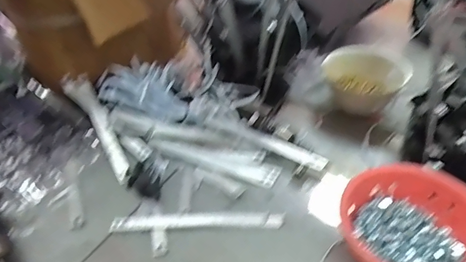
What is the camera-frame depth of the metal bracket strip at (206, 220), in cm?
57.5
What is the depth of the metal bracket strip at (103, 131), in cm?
70.8
